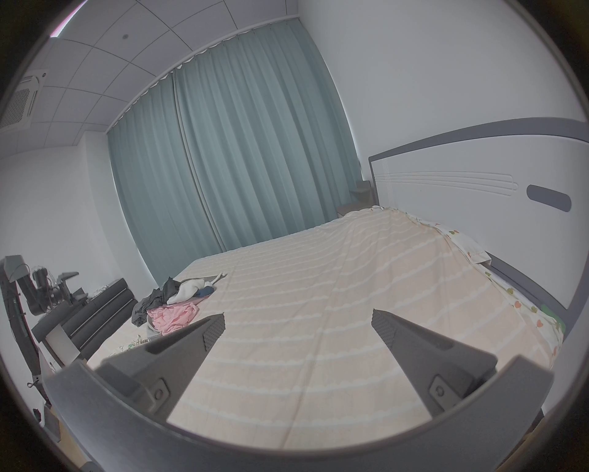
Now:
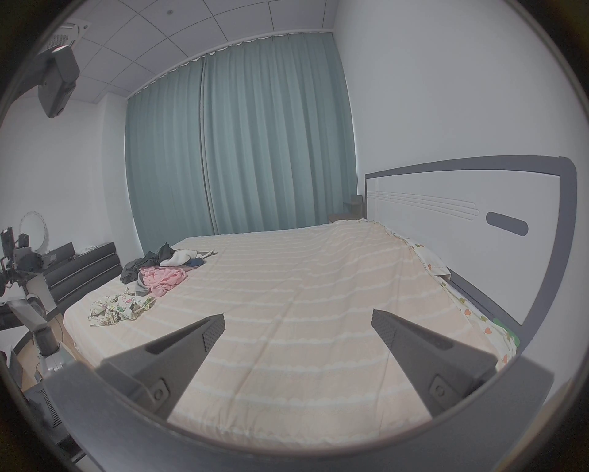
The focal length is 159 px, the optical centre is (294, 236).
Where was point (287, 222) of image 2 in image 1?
[295, 224]
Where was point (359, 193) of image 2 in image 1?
[365, 178]
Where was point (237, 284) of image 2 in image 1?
[254, 314]
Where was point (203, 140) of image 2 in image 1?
[190, 157]
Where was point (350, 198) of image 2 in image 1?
[356, 185]
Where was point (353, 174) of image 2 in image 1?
[354, 159]
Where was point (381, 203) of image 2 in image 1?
[394, 185]
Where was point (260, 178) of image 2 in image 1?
[257, 183]
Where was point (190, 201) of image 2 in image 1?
[190, 221]
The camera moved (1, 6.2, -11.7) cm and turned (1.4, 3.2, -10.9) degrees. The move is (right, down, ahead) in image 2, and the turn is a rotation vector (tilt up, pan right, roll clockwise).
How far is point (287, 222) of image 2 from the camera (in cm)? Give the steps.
In image 1: (295, 224)
Lens distortion: small
Corrected for the turn = (295, 224) rotated by (-1.4, -3.2, 10.9) degrees = (288, 227)
Disparity in y = 227 - 222 = 5 px, too small to triangulate
Depth by eye ≈ 182.5 cm
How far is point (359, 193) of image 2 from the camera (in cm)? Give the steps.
In image 1: (365, 178)
Lens distortion: too large to triangulate
Depth by eye ≈ 162.9 cm
